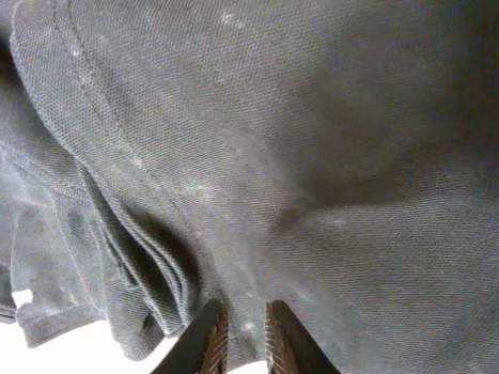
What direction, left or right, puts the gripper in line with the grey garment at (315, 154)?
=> Right.
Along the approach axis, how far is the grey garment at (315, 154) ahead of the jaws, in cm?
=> Roughly 2.8 centimeters.
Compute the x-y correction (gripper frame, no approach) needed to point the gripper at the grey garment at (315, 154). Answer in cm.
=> Right 2.1 centimeters, then up 3.8 centimeters.
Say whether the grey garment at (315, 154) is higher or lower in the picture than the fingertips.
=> Higher.
